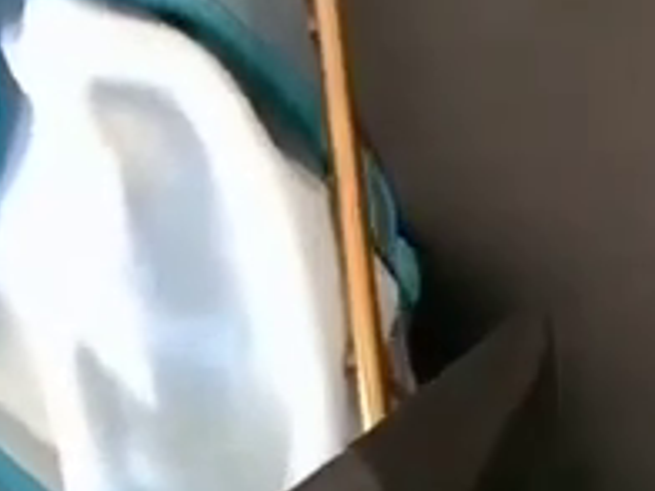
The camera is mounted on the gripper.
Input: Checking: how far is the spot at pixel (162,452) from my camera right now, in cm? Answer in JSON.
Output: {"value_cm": 19.1}
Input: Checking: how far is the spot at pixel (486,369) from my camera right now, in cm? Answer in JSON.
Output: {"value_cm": 9.1}
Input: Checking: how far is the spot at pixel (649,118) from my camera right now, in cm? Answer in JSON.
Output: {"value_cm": 28.3}
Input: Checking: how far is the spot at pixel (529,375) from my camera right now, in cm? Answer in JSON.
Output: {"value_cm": 8.9}
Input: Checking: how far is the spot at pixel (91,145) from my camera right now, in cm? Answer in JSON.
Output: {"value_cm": 18.2}
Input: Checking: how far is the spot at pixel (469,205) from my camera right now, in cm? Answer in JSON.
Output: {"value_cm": 29.7}
